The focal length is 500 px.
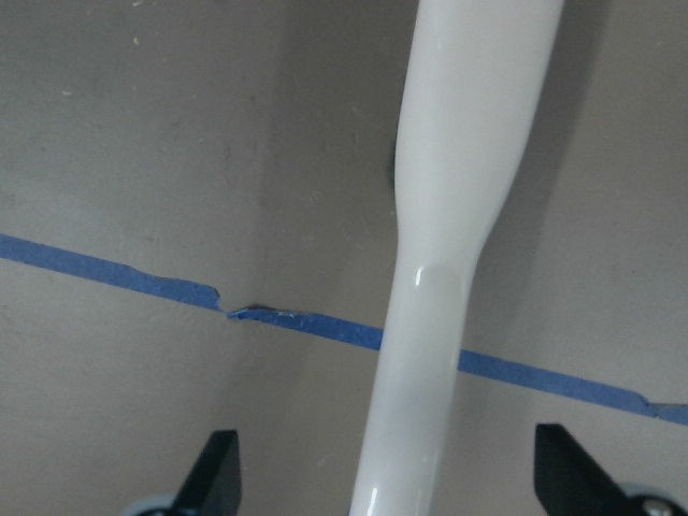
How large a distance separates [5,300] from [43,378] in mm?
38

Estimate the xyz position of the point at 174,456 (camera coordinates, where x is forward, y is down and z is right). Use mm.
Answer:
(227, 90, -78)

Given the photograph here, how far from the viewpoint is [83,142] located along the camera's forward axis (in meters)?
0.194

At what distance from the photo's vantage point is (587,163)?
0.637 feet

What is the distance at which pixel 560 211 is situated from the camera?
7.83 inches

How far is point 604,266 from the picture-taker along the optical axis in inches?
8.04

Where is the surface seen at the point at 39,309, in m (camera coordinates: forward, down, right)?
(0.211, 0.021, -0.130)

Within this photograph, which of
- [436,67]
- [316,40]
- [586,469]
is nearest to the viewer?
[586,469]

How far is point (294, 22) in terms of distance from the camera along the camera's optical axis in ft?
0.600

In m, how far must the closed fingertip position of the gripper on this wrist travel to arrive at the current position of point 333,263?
0.074

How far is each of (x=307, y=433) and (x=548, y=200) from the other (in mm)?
143

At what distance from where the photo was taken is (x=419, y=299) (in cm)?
15.1

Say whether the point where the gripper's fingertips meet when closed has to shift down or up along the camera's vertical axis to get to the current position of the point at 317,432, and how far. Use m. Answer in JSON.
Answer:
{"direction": "down", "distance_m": 0.020}

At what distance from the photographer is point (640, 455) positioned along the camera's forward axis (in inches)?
8.87

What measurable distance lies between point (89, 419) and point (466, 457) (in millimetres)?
170

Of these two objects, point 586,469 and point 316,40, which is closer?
point 586,469

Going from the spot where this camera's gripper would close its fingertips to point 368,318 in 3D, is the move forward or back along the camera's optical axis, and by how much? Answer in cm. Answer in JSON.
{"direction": "forward", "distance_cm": 5.0}

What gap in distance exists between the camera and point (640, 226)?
20.0cm

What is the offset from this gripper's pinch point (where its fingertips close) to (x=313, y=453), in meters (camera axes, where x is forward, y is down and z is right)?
(0.066, 0.030, -0.027)

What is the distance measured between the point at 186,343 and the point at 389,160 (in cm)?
11.5

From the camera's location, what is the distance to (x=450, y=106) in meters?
0.144

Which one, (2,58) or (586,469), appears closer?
(586,469)

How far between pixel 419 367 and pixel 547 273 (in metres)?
0.086

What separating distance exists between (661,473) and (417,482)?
14.9cm

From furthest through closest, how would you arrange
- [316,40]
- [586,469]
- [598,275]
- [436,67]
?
[598,275] > [316,40] > [436,67] > [586,469]

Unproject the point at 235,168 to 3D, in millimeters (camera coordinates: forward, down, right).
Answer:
(196, -36, -43)

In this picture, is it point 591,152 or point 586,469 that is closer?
point 586,469
